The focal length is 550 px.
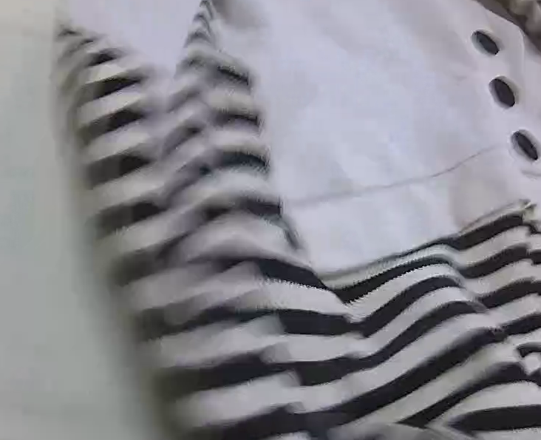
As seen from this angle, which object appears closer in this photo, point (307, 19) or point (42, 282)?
point (42, 282)

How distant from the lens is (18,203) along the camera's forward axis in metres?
0.170

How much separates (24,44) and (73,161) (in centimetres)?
6.2

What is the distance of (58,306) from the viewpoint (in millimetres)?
161

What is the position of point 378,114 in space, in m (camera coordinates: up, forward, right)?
(0.047, 0.234, 0.046)

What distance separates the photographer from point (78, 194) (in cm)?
18.1

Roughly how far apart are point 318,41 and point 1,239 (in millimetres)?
162

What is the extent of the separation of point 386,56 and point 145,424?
199 mm

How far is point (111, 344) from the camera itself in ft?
0.531

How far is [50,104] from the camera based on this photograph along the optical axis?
19.3 cm

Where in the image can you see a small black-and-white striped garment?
(369, 185)

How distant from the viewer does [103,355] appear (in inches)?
6.27

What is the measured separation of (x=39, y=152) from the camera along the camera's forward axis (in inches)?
7.18

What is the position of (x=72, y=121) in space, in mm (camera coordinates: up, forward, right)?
(38, 193, -73)

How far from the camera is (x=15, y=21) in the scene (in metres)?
0.205

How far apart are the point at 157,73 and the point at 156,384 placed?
0.340 ft
